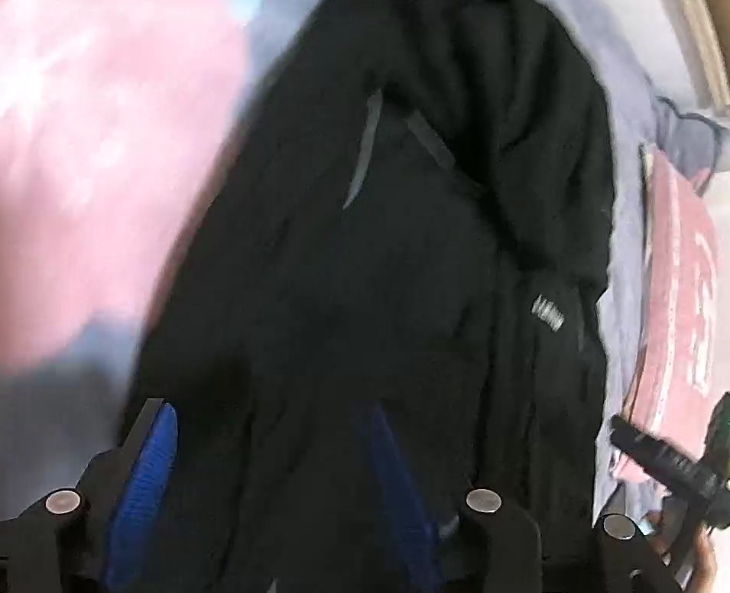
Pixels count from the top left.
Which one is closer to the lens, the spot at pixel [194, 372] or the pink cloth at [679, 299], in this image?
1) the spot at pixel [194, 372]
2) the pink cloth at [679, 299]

1) the spot at pixel [194, 372]

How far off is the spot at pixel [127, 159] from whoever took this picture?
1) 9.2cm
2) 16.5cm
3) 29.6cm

2) 16.5cm

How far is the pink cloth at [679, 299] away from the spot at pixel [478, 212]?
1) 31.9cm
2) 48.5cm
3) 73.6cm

3) 73.6cm

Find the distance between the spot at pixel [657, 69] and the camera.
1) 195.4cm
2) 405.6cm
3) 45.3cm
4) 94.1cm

4) 94.1cm

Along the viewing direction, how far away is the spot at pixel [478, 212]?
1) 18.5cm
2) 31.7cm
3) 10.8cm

2) 31.7cm

